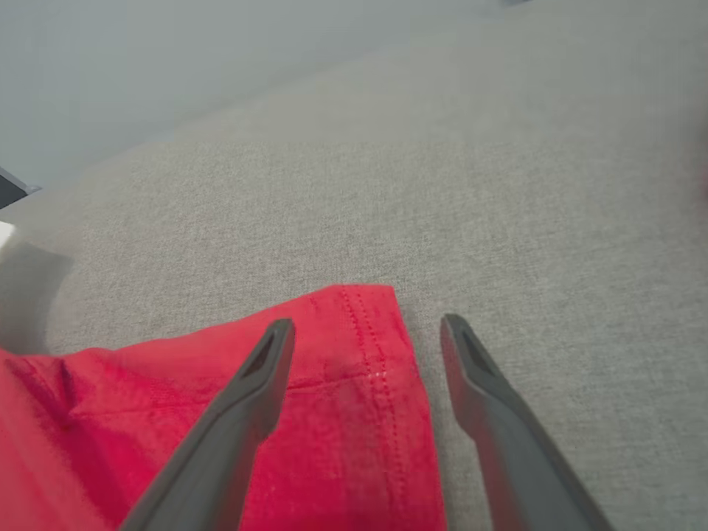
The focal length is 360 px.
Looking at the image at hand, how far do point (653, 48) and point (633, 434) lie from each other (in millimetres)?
191

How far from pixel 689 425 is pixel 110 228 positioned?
0.34 m

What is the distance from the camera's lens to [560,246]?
0.460 ft

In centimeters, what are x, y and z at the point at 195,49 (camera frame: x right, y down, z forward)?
(-23.4, -31.7, 55.9)

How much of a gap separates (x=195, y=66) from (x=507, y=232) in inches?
23.60

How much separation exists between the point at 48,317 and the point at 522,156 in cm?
30.0

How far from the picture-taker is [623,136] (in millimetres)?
159

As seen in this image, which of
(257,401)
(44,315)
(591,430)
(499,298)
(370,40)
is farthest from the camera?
(370,40)

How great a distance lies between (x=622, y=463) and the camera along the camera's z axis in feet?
0.32

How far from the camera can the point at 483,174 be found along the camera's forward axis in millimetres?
173

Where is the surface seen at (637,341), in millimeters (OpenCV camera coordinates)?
(93, 25, 113)

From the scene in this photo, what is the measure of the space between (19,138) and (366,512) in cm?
92.0

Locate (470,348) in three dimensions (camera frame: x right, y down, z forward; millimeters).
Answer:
(30, 21, 92)

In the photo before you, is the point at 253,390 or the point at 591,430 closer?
the point at 253,390

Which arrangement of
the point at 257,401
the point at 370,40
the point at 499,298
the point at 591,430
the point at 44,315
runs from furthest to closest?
the point at 370,40 > the point at 44,315 > the point at 499,298 > the point at 591,430 > the point at 257,401

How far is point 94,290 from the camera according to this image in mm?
232

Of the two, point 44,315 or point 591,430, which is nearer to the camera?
point 591,430

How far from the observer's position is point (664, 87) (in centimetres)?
16.5

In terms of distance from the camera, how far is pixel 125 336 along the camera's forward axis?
0.637 ft

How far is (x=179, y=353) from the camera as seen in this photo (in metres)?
0.15

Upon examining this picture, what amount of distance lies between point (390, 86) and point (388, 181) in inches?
3.58

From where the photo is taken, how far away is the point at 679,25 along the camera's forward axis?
184mm
